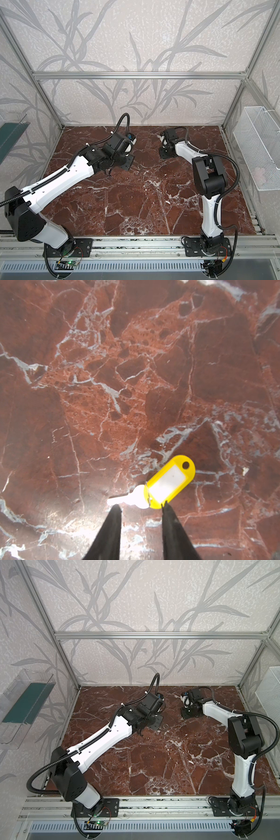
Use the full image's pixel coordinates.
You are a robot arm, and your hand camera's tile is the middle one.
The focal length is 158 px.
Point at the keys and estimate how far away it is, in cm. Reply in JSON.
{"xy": [132, 499], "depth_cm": 13.4}
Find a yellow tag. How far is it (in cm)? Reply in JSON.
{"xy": [171, 481], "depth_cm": 12.6}
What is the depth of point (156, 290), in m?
0.136
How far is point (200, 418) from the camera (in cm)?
13.0
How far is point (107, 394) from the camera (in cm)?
13.9
